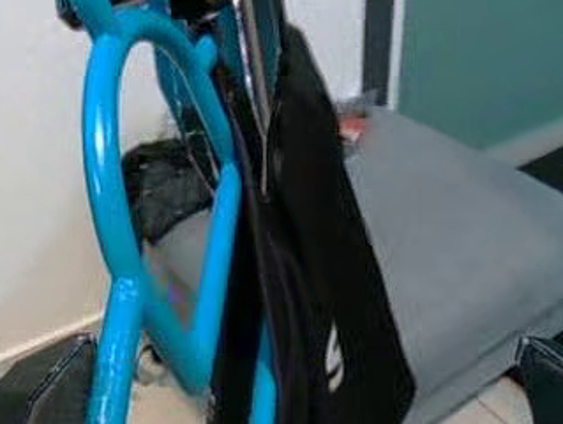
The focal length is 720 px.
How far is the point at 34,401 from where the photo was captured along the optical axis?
0.264 ft

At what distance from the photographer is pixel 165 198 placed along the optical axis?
0.986 m

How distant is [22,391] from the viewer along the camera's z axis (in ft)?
0.271

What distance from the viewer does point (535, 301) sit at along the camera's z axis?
2.915 ft

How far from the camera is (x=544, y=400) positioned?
0.102 meters

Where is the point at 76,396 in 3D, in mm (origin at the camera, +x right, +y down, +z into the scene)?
(-27, 24, 91)

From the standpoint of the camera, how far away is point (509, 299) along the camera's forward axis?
34.86 inches

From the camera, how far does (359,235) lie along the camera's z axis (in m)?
0.236

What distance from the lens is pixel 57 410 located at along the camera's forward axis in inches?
3.35

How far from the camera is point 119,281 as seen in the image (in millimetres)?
113

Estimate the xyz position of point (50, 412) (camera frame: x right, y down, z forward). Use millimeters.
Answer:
(-28, 24, 83)
